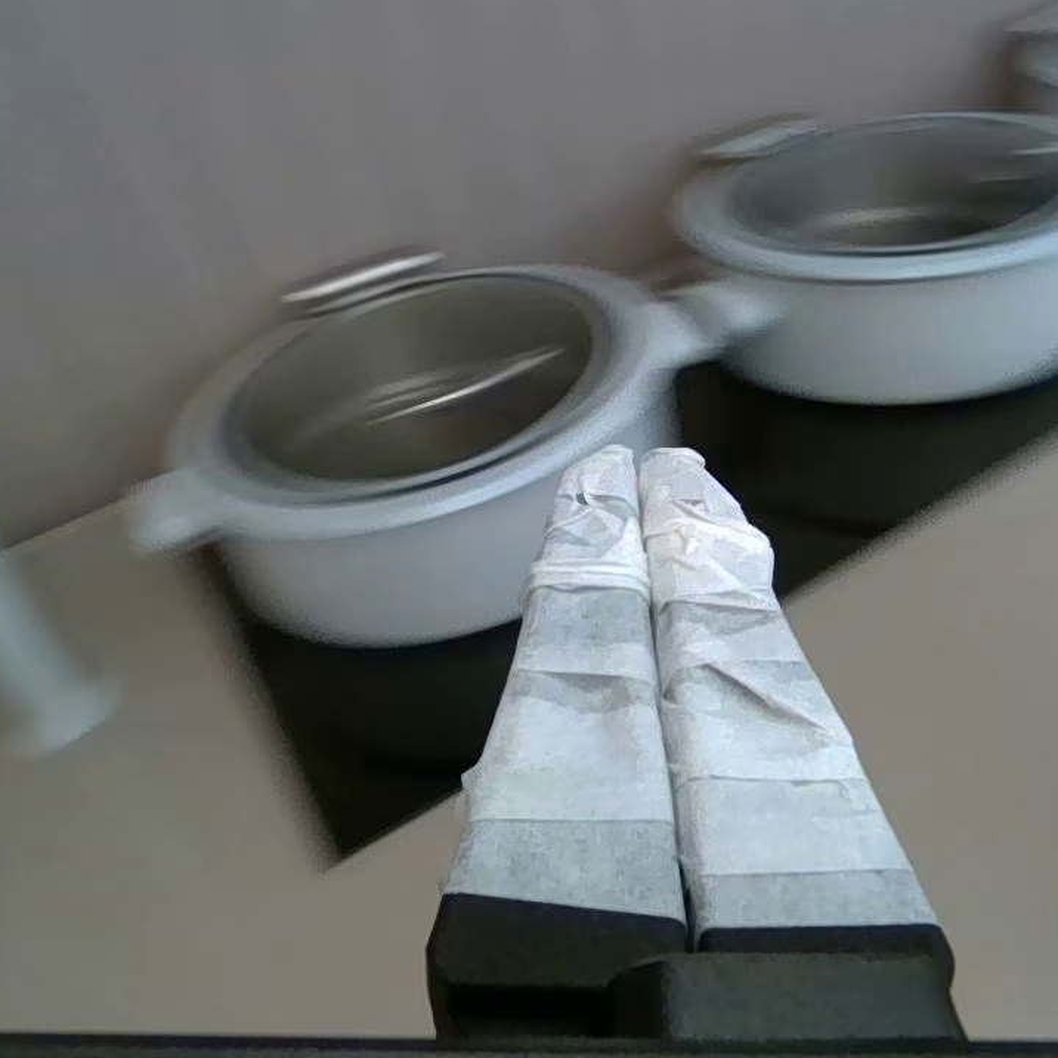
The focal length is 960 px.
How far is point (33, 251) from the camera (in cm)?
72.5
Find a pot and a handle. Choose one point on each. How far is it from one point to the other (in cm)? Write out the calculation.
Pot: at (380, 439), depth ~ 80.4 cm
Handle: at (353, 284), depth ~ 82.2 cm
Offset in the image plane ~ 13.8 cm
Depth offset = 82.2 - 80.4 = 1.8 cm
Straight-line distance = sqrt(offset in the image plane**2 + depth offset**2) = sqrt(13.8**2 + 1.8**2) = 13.9 cm
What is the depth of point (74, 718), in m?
0.628
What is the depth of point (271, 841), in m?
0.522
